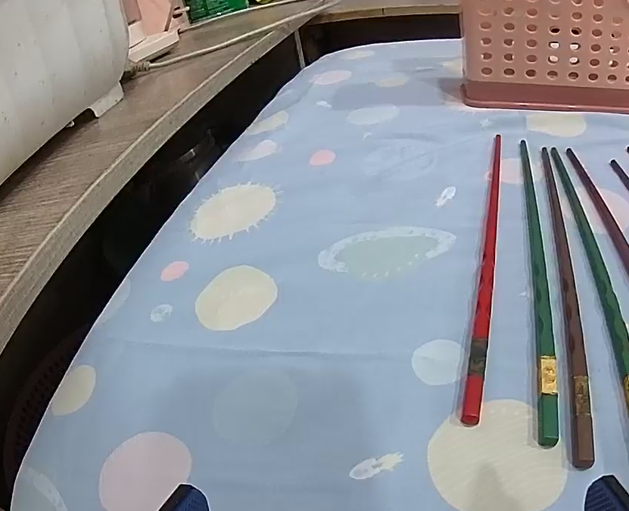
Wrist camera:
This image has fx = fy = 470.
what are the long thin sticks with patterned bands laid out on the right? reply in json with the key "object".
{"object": "chopsticks"}

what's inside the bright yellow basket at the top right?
the basket at the top right is pink rather than yellow, and its contents can't be seen from here.

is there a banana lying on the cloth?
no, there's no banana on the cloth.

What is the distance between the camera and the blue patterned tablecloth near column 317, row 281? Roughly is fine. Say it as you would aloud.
twenty-five centimetres

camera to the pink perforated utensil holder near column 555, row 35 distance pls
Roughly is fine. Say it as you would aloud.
thirty-two centimetres

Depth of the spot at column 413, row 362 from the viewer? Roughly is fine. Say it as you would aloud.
nineteen centimetres

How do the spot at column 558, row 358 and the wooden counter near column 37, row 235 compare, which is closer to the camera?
the spot at column 558, row 358

